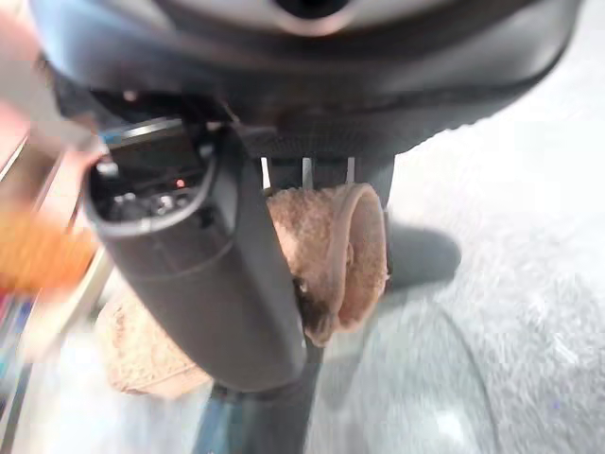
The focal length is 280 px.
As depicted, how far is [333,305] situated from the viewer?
0.285ft

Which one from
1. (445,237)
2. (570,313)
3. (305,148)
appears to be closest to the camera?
(305,148)

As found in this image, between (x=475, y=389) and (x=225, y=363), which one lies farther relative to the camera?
(x=475, y=389)

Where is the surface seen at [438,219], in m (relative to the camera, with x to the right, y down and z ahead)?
(0.257, -0.029, 0.534)

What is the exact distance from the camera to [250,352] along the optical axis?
8.1 cm

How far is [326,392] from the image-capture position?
0.512 m

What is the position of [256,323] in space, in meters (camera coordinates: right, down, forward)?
(-0.011, 0.023, 0.074)

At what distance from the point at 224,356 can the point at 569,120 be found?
673 mm

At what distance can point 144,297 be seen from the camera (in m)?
0.064

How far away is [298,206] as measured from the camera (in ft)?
0.324

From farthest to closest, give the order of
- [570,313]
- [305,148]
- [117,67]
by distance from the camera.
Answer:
[570,313] → [305,148] → [117,67]

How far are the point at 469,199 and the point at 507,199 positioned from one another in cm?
5.6

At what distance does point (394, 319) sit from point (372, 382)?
108 mm

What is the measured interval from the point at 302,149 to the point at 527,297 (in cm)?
47.6

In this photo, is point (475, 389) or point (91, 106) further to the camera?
point (475, 389)

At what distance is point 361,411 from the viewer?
0.463m

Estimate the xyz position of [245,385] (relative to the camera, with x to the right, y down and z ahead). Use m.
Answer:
(-0.017, 0.048, 0.092)

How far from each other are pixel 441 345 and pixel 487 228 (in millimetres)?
207

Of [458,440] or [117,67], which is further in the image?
[458,440]

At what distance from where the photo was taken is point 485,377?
39.5cm

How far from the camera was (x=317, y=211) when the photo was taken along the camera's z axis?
3.65 inches

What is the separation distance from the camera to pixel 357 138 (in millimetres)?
68

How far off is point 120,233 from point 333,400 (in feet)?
1.764
